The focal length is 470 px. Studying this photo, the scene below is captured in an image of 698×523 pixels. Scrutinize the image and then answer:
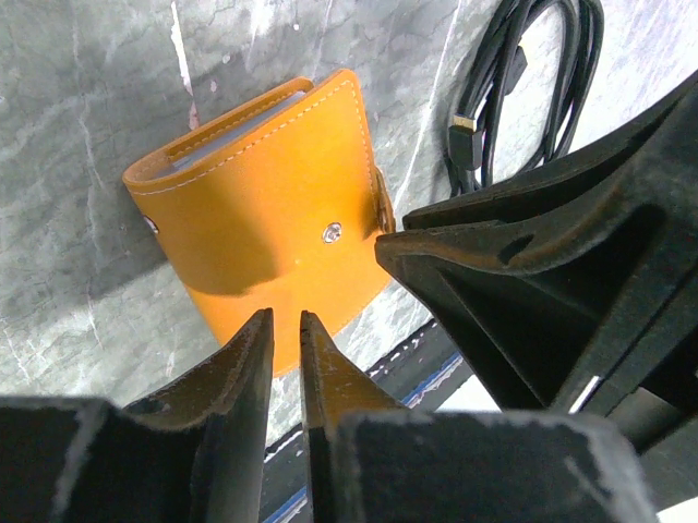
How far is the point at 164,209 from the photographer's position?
12.9cm

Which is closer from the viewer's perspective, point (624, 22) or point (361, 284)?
point (361, 284)

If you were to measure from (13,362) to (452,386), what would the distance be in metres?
0.357

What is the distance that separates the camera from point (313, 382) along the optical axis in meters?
0.088

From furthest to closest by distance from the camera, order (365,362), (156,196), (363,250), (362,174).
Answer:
(365,362) → (363,250) → (362,174) → (156,196)

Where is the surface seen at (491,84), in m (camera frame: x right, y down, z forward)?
(0.069, -0.086, 0.236)

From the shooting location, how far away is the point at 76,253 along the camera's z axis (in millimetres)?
132

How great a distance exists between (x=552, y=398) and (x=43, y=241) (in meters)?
0.142

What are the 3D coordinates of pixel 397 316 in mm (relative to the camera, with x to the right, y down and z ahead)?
(30, 35, 301)

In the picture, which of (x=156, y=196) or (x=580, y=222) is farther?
(x=156, y=196)

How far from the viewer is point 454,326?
15.6 centimetres

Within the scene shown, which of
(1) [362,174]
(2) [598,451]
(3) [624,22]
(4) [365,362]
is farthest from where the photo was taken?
(3) [624,22]

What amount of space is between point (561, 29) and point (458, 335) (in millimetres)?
232

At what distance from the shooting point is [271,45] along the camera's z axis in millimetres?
152

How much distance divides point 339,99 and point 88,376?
124 millimetres

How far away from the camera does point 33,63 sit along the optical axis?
105 millimetres

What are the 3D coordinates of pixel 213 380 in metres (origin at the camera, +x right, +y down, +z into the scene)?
(-0.026, 0.022, 0.086)

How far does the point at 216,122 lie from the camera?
14.2 centimetres

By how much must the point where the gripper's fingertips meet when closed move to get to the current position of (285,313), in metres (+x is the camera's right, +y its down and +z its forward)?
(-0.004, 0.001, 0.026)

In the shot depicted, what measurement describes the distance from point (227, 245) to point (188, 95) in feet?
0.153

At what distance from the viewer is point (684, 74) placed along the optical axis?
21.54 inches

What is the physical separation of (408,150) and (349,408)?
6.95 inches

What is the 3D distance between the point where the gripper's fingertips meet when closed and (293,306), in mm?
26

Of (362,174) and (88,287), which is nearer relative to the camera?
(88,287)

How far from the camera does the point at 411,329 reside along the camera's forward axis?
1.059 ft

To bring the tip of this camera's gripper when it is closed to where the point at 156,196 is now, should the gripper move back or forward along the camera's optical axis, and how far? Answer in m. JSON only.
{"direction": "back", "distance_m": 0.022}

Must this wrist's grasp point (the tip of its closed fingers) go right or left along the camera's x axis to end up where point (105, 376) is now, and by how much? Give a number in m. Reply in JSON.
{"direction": "left", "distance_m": 0.066}
